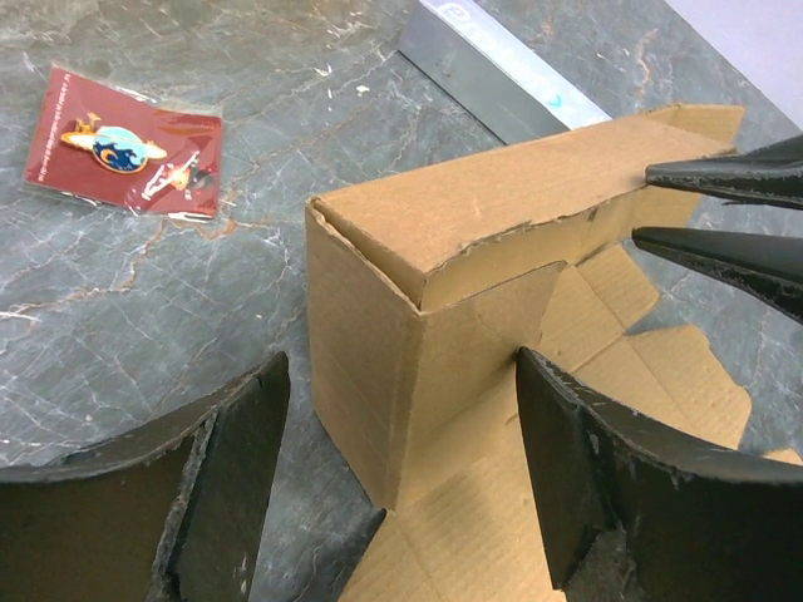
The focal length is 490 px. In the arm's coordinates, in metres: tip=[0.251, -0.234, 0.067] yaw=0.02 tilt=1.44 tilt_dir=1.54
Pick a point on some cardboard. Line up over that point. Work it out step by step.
Cardboard: at (439, 260)
Where the gripper would land: (401, 366)
Error right in the picture ~ -0.008 m, after correcting for the viewing angle (in raw pixels, the point is right of the landing spot)
Error up in the picture ~ 0.002 m
Picture right, in the arm's axes = (cos(yaw), sin(yaw)) = (cos(0.02), sin(0.02)) = (1.000, 0.020)
Picture up, in the arm's axes = (-sin(yaw), cos(yaw)) = (-0.020, 1.000)
Move = error right * picture right + error up * picture up = -0.008 * (1.000, 0.020) + 0.002 * (-0.020, 1.000) = (-0.008, 0.002) m
Goal = tip + move = (0.251, -0.234) + (-0.008, 0.002) = (0.243, -0.232) m
Length of the move = sqrt((-0.008)**2 + 0.002**2) = 0.008 m
Lined up before moving (within 0.02 m)? 0.008 < 0.02, so yes
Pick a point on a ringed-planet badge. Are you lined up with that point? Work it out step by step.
Ringed-planet badge: at (118, 149)
Where the gripper would land: (401, 366)
Error right in the picture ~ -0.112 m
Error up in the picture ~ 0.103 m
Picture right, in the arm's axes = (cos(yaw), sin(yaw)) = (cos(0.02), sin(0.02)) = (1.000, 0.020)
Picture up, in the arm's axes = (-sin(yaw), cos(yaw)) = (-0.020, 1.000)
Move = error right * picture right + error up * picture up = -0.112 * (1.000, 0.020) + 0.103 * (-0.020, 1.000) = (-0.114, 0.101) m
Goal = tip + move = (0.251, -0.234) + (-0.114, 0.101) = (0.137, -0.133) m
Length of the move = sqrt((-0.114)**2 + 0.101**2) = 0.152 m
Lined up (within 0.02 m)? 0.152 >= 0.02, so no
